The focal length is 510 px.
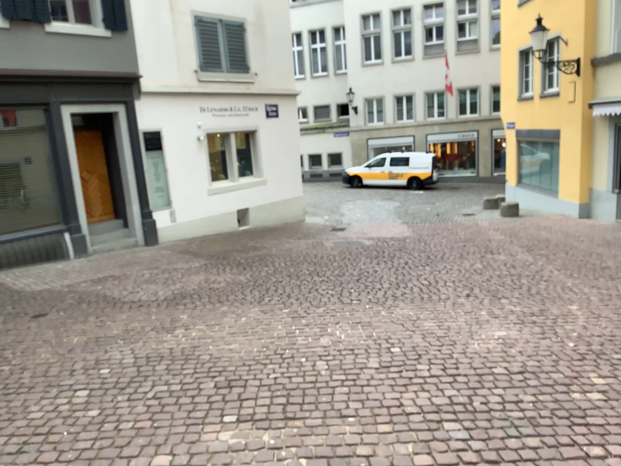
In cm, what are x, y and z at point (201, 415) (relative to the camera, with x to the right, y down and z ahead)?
(-64, 113, 318)

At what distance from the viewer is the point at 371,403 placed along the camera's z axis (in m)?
3.27

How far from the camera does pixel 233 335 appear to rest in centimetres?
486

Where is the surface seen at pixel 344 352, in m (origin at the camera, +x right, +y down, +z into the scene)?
(0.32, 0.98, 4.22)

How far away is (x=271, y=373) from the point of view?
150 inches

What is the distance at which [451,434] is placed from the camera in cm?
286

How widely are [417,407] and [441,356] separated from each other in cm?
95

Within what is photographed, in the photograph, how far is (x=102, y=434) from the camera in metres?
2.98

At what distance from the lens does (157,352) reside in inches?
174

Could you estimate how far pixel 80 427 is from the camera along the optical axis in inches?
121

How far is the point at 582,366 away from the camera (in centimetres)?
376

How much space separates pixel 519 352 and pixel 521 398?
2.91ft

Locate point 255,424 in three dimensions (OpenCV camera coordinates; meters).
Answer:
(-0.30, 1.13, 3.03)

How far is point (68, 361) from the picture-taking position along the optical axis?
169 inches
